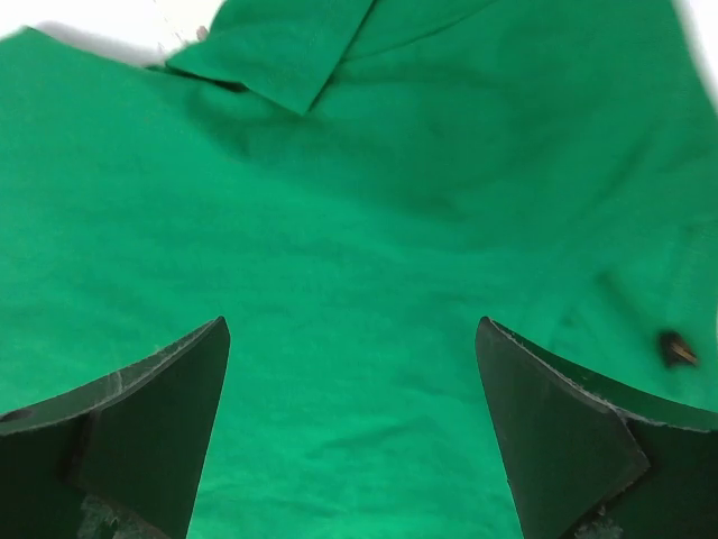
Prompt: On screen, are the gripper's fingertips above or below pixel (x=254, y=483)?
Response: In the photo, the gripper's fingertips are above pixel (x=254, y=483).

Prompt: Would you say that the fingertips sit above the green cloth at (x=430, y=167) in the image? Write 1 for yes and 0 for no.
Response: 0.

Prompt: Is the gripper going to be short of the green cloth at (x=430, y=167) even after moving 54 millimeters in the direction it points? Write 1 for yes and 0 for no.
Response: 1

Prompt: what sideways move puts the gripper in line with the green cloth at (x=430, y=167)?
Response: For the green cloth at (x=430, y=167): 1.5 inches to the right.

